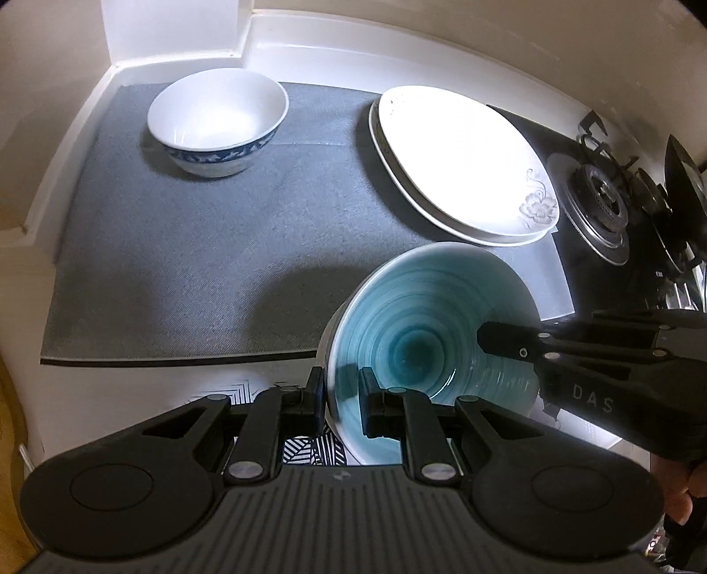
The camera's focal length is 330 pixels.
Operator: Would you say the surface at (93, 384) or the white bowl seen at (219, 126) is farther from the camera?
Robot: The white bowl seen at (219, 126).
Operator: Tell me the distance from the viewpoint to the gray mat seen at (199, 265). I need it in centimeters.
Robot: Approximately 22 cm.
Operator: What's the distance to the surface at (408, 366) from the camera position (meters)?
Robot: Approximately 0.18 m.
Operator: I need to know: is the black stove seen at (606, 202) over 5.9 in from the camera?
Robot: Yes.
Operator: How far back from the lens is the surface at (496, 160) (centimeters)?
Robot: Approximately 34 cm.
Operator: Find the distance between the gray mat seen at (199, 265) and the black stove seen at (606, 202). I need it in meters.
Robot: Approximately 0.53 m.
